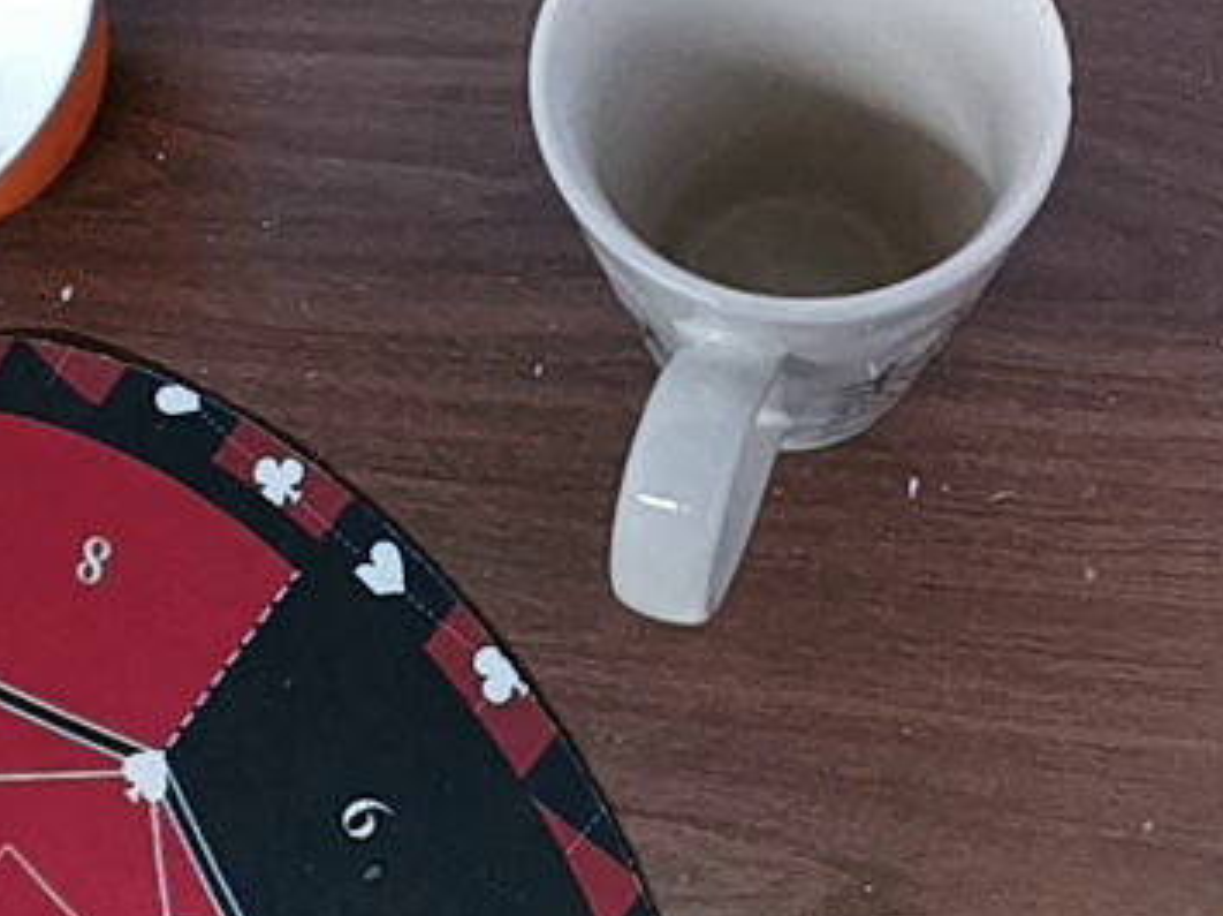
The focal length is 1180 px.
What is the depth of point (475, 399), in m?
0.320
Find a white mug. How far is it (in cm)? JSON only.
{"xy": [799, 67], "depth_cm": 26.1}
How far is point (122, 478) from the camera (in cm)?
31.3
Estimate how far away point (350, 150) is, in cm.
34.2
